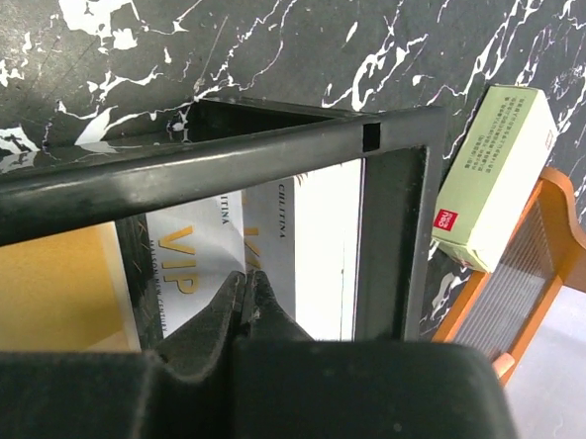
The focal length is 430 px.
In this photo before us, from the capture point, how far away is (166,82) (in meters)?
0.15

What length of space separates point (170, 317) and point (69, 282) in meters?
0.05

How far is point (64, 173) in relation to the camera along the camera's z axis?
0.217ft

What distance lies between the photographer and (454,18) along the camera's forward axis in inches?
9.89

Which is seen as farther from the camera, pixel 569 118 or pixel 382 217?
pixel 569 118

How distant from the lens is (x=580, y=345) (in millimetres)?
511

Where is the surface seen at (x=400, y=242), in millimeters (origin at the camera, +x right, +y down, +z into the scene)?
(34, 7, 139)

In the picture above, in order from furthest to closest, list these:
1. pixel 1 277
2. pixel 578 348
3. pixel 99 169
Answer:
pixel 578 348
pixel 1 277
pixel 99 169

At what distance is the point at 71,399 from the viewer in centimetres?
3.0

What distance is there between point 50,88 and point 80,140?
18mm

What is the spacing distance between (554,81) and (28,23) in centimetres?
38.7

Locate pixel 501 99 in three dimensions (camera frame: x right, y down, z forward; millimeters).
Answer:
(135, -78, 288)

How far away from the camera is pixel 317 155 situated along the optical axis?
3.90 inches

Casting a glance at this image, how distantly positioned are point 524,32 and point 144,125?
0.28 meters

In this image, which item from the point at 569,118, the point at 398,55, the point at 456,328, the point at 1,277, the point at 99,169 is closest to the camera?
the point at 99,169

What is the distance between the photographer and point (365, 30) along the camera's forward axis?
0.21 m

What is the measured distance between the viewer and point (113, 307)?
0.391 feet

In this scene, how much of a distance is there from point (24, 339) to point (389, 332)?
0.375 feet

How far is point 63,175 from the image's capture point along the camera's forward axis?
0.216 feet

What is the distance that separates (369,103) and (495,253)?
14.9cm

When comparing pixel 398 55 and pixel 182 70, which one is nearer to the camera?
pixel 182 70

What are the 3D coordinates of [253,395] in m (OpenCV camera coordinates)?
(-0.003, 0.013, 0.031)

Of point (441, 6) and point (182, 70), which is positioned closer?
point (182, 70)
